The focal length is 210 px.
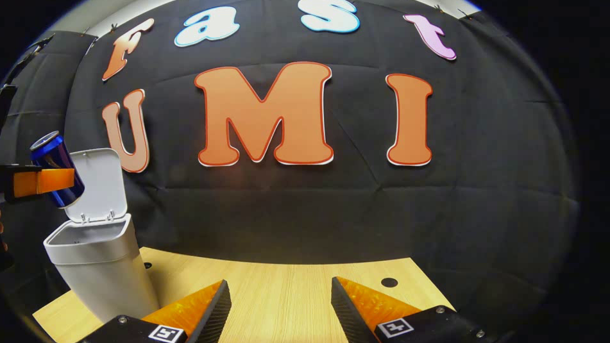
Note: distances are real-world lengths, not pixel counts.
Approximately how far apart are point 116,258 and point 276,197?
42.4 cm

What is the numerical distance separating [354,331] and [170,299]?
56.0cm

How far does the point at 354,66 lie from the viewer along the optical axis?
46.7 cm

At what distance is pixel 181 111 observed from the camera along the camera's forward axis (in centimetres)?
48.3

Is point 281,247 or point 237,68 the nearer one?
point 237,68

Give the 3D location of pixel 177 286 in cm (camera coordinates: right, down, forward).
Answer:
(-36.3, 38.0, 42.8)

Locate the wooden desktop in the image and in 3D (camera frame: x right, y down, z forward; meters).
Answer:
[278, 314], at (-0.049, 0.382, 0.374)

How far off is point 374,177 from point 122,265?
2.095ft

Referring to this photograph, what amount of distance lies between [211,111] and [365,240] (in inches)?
23.98

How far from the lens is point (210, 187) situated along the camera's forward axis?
534 mm

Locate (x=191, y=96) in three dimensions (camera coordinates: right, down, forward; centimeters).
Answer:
(-30.2, -24.8, 47.5)

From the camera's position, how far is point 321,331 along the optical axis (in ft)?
1.045

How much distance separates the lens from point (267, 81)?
47.0cm

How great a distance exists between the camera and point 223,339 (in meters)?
0.266

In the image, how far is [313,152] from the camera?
1.673 feet

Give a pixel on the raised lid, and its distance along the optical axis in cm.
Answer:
(99, 184), 31.6 cm

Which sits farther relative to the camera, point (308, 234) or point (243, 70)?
point (308, 234)

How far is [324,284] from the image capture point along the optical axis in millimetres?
500

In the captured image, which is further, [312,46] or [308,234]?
[308,234]
